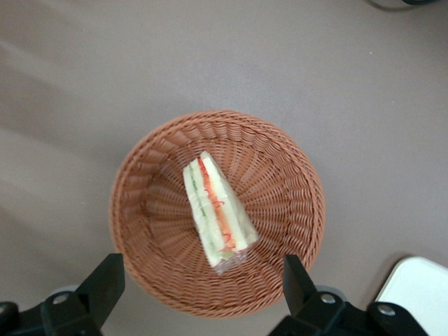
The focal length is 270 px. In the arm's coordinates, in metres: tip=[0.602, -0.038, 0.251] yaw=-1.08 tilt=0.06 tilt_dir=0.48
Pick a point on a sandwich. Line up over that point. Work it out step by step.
Sandwich: pixel (215, 213)
Going straight down, the gripper lands at: (215, 199)
Offset right in the picture ~ 0.000 m
Offset up in the picture ~ -0.015 m
Picture right, in the arm's axes = (cos(yaw), sin(yaw)) = (cos(-1.08), sin(-1.08)) = (0.471, -0.882)
Picture up, in the arm's axes = (-sin(yaw), cos(yaw)) = (0.882, 0.471)
Move = offset right * picture right + offset up * picture up = 0.000 * (0.471, -0.882) + (-0.015) * (0.882, 0.471) = (-0.013, -0.007) m
New position = tip + move = (0.602, -0.038) + (-0.013, -0.007) = (0.589, -0.045) m
Length of the move = sqrt((-0.013)**2 + (-0.007)**2) = 0.015 m
Lined up already (within 0.02 m)? 0.015 < 0.02, so yes
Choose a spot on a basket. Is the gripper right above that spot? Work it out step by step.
Basket: pixel (294, 209)
Going straight down, the gripper lands at: (215, 199)
Offset right in the picture ~ 0.115 m
Offset up in the picture ~ -0.031 m
Picture right, in the arm's axes = (cos(yaw), sin(yaw)) = (cos(-1.08), sin(-1.08)) = (0.471, -0.882)
Picture up, in the arm's axes = (-sin(yaw), cos(yaw)) = (0.882, 0.471)
Move = offset right * picture right + offset up * picture up = 0.115 * (0.471, -0.882) + (-0.031) * (0.882, 0.471) = (0.027, -0.116) m
New position = tip + move = (0.602, -0.038) + (0.027, -0.116) = (0.629, -0.154) m
Length of the move = sqrt(0.027**2 + (-0.116)**2) = 0.119 m
Lined up (within 0.02 m)? 0.119 >= 0.02, so no
